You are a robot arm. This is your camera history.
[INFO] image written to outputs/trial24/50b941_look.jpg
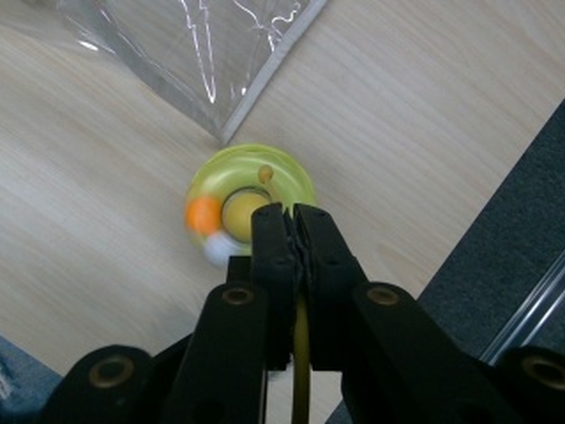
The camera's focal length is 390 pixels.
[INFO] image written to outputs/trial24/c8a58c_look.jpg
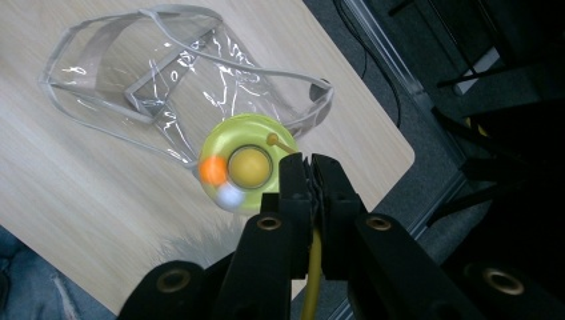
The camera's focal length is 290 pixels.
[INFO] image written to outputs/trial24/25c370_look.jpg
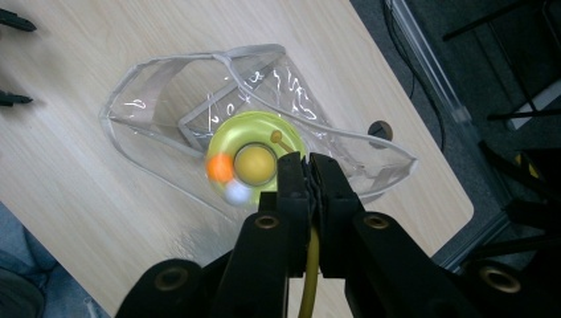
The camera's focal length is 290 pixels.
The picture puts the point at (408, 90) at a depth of 1239 mm.
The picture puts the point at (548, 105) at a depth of 1367 mm.
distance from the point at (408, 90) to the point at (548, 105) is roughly 742 mm
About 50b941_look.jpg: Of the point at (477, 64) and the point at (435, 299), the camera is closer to the point at (477, 64).
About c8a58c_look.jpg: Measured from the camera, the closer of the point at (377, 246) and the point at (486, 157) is the point at (377, 246).
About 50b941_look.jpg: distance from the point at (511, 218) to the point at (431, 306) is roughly 317 mm
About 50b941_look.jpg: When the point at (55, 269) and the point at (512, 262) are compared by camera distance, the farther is the point at (512, 262).
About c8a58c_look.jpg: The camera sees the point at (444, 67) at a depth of 1446 mm.
